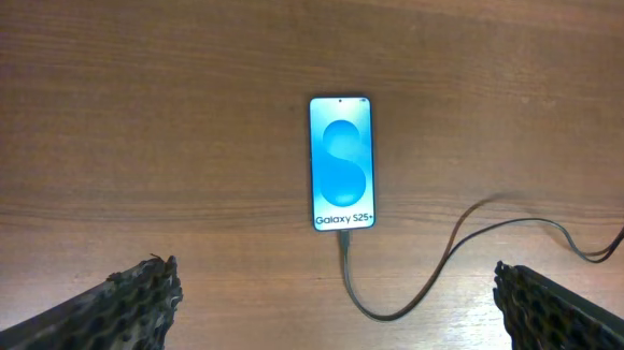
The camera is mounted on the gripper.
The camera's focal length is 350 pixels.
How far must the jaws travel forward to reach the level of the phone seen at (x=342, y=190), in centimeters?
=> Counting only the direction the gripper points, the phone seen at (x=342, y=190) is ahead of the jaw tips by 28.6 centimeters.
